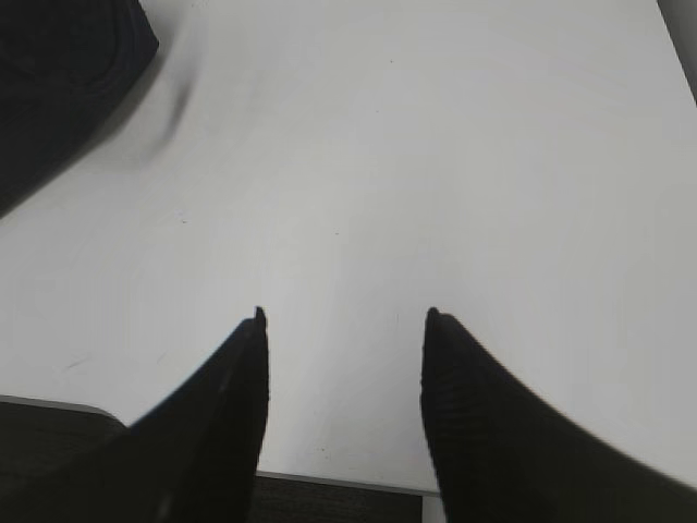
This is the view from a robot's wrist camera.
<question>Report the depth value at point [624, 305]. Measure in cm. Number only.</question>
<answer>37.9</answer>
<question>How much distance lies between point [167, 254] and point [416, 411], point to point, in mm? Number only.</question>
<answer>205</answer>
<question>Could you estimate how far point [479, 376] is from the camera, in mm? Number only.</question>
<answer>91</answer>
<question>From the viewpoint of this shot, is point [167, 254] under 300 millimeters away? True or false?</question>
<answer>False.</answer>
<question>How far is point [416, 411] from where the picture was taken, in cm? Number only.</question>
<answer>33.2</answer>
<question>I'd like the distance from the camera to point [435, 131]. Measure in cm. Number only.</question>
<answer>46.7</answer>
